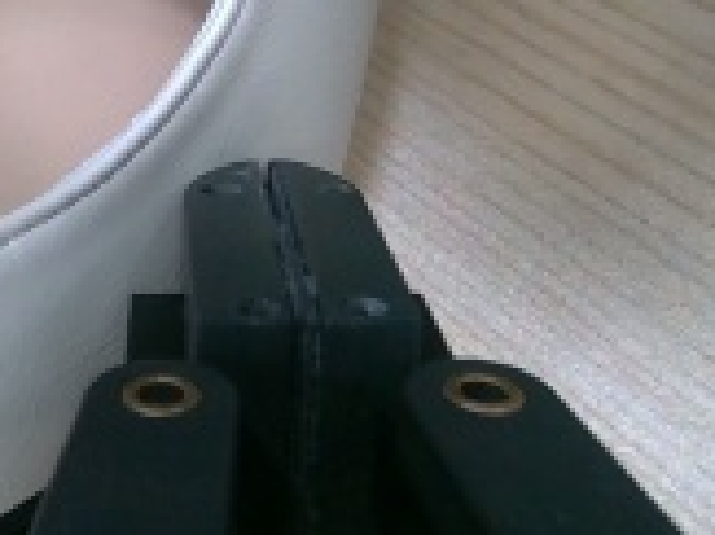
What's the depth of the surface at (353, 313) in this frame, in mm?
79
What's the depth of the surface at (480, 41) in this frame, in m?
0.135
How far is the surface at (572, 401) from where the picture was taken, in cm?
12.3
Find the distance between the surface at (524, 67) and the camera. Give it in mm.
134
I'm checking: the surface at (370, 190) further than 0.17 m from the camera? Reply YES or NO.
NO
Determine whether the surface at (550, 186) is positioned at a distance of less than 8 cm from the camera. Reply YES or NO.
NO
